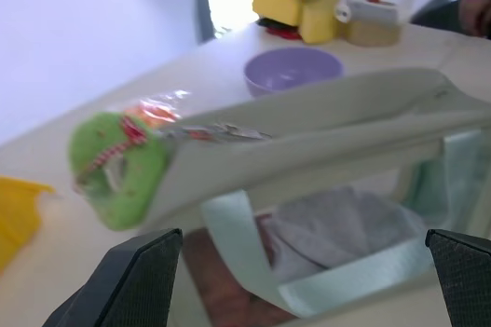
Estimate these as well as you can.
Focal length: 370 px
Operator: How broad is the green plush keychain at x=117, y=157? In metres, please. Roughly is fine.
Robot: Roughly 0.06 metres.
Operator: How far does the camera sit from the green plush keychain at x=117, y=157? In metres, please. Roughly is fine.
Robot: Roughly 0.21 metres.
